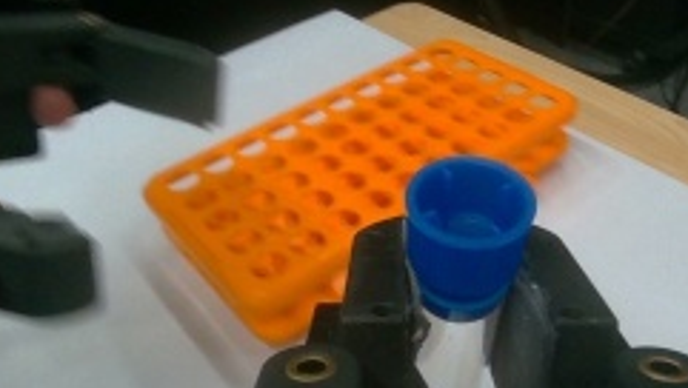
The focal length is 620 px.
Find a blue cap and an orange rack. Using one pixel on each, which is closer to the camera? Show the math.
Blue cap: pixel (472, 203), depth ≈ 7.2 cm
Orange rack: pixel (264, 203), depth ≈ 33.4 cm
Compare the depths: 7.2 < 33.4
Closer to the camera: blue cap
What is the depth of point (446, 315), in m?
0.075
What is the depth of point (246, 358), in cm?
31.6
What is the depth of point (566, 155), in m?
0.421
